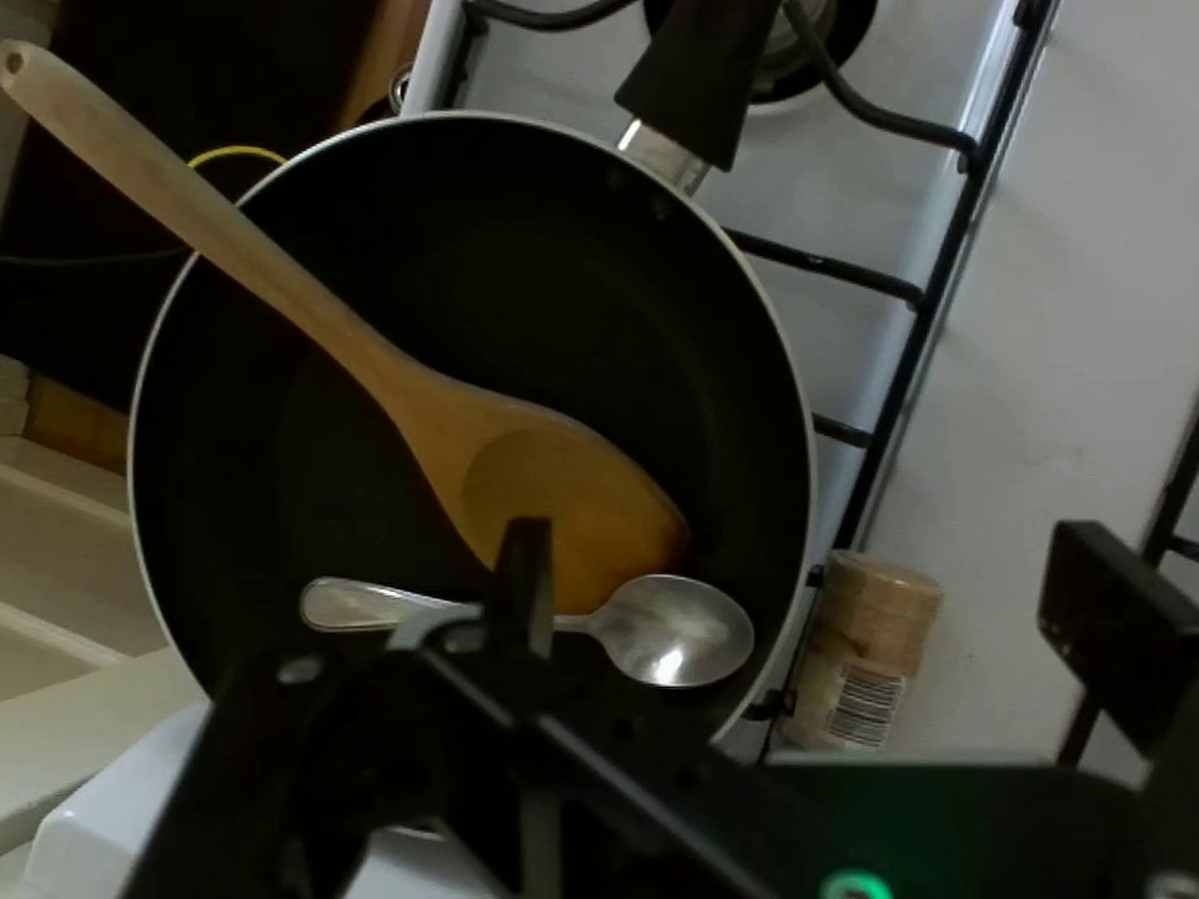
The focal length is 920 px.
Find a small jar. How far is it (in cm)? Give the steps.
Location: (861, 651)
Edge pixels: (804, 642), (914, 675)
Size in the image = √((914 − 804)² + (675 − 642)²) = 115 px
Actual size ≈ 4.2 cm
Depth = focal length × actual size / size in the image = 920 × 4.2 / 115 = 33.6 cm
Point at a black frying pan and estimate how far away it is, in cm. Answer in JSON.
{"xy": [516, 225], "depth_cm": 36.2}
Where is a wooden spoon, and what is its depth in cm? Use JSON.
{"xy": [516, 463], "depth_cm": 34.4}
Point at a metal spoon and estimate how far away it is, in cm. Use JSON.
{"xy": [677, 629], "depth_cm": 34.0}
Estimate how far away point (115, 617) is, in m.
1.046
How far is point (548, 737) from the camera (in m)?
0.091
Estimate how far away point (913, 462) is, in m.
0.382
